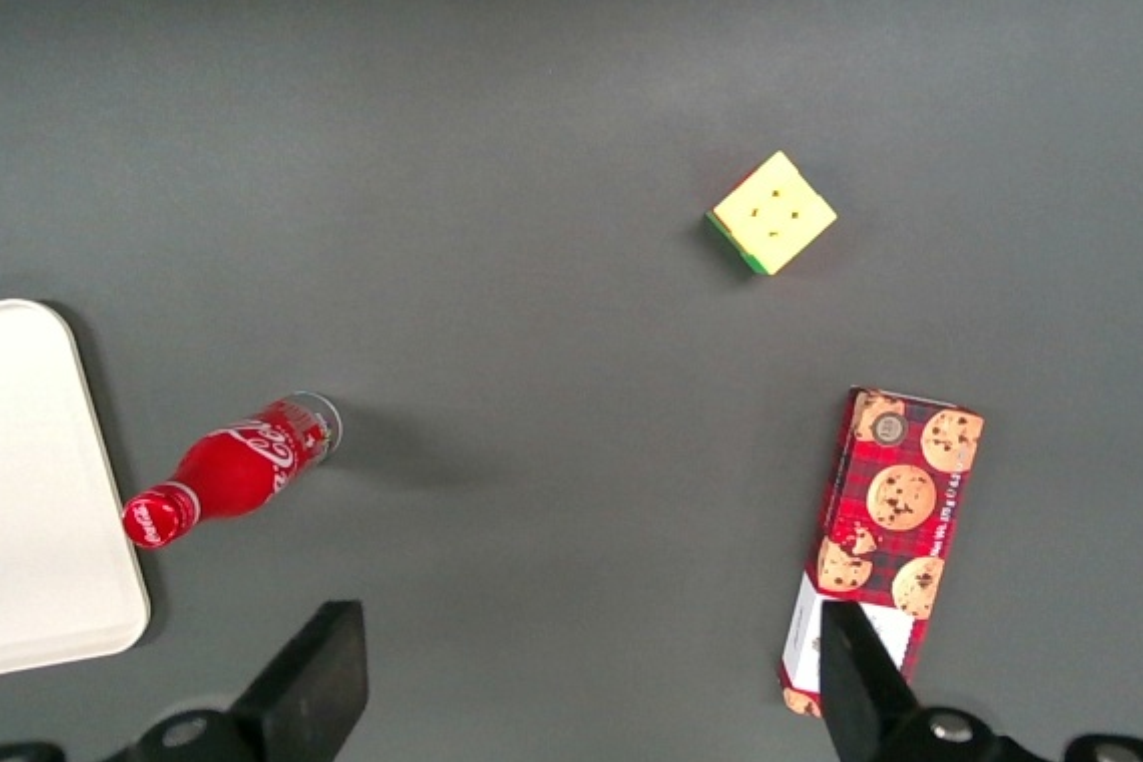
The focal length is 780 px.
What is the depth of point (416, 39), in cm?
52.3
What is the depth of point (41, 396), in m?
0.548
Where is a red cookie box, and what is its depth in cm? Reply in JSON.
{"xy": [881, 550], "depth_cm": 54.1}
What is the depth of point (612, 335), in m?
0.556
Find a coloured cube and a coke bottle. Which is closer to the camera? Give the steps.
Coloured cube: pixel (773, 213), depth: about 49.0 cm
Coke bottle: pixel (229, 470), depth: about 43.4 cm
Comparison: 43.4 < 49.0
Answer: coke bottle
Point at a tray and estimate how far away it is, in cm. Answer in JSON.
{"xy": [47, 490], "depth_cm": 55.8}
